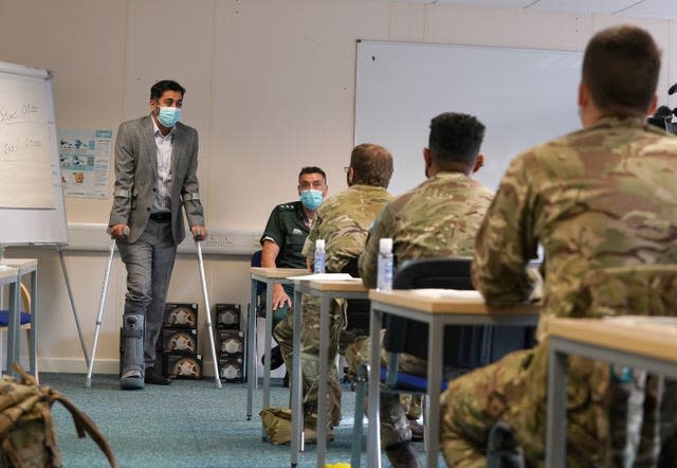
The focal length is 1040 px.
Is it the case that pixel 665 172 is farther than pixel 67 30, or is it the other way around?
pixel 67 30

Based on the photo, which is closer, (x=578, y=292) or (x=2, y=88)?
(x=578, y=292)

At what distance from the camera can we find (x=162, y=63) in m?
7.14

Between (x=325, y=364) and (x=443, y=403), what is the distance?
1.30 metres

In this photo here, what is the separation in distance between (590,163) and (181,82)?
5.49 metres

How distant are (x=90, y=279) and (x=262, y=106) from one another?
168cm

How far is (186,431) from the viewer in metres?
4.84

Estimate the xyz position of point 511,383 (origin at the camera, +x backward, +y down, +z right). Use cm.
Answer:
(-199, 29, 33)

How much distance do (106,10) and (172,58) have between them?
0.55 metres

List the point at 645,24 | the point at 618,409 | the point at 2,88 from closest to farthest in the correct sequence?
the point at 618,409
the point at 2,88
the point at 645,24

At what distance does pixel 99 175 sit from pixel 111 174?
0.08 meters

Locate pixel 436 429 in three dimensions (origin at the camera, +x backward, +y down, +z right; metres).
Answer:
(-2.34, 0.44, 0.22)

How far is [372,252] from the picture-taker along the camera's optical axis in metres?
3.25

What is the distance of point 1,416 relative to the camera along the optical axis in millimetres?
2428

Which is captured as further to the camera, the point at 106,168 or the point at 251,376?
the point at 106,168

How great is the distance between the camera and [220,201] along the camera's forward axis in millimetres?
7199

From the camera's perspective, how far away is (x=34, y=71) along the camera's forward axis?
6.68 metres

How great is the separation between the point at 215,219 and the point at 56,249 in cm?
108

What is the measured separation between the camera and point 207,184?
7195 mm

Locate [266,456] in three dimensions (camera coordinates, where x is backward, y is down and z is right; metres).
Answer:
(-4.28, 0.92, -0.30)

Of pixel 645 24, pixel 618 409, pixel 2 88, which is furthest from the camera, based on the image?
pixel 645 24

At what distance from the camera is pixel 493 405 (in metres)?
2.04

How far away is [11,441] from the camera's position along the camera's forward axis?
2.43 metres
